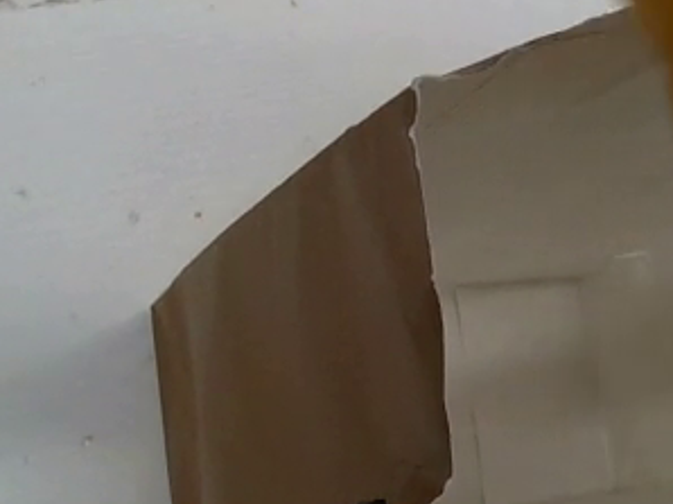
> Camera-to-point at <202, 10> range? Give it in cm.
Roughly 42.1 cm.
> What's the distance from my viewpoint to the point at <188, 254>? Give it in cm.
It's 38.8 cm away.
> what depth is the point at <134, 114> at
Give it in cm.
The camera is 39.9 cm from the point at <134, 114>.
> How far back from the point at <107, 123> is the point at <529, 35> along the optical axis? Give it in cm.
6.9 cm farther.
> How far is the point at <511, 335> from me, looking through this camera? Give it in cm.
Looks like 36.2 cm.
